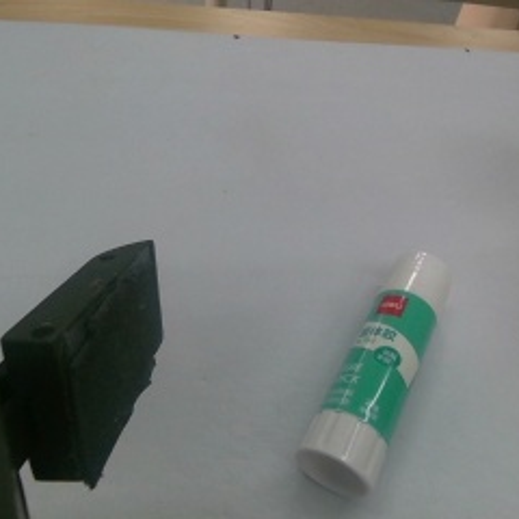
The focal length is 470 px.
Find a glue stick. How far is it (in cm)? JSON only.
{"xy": [375, 370], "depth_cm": 15.4}
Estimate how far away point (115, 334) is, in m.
0.076
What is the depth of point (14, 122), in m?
0.248
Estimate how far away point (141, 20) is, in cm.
39.1
